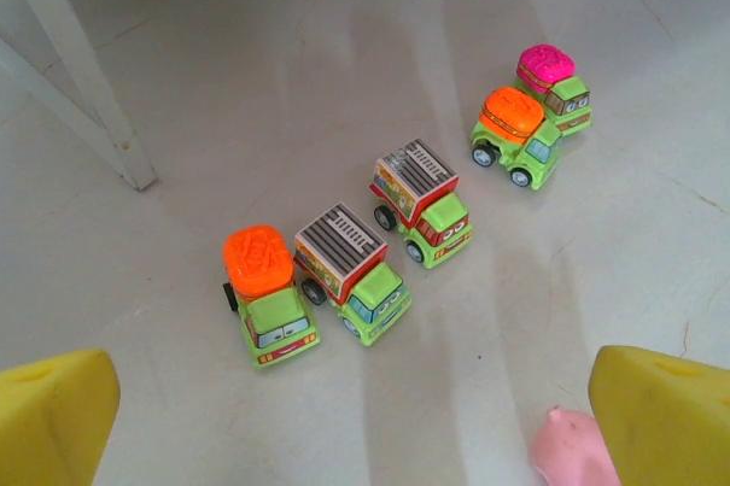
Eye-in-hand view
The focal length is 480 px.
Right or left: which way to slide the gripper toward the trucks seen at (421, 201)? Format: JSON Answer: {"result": "right"}
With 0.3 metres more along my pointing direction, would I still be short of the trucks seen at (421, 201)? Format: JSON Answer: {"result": false}
